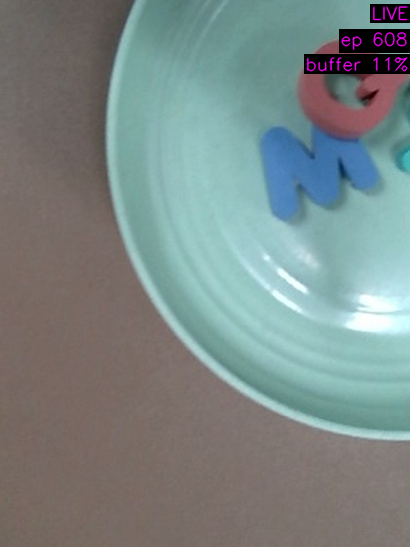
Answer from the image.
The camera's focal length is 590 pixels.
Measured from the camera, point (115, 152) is 19 cm away.
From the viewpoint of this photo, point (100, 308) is 22 cm away.
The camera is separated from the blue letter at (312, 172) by 20 cm.
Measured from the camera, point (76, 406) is 23 cm away.
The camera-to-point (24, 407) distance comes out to 23 cm.
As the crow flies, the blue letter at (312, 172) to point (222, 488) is 13 cm.
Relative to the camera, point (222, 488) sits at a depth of 23 cm.
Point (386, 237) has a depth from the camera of 21 cm.
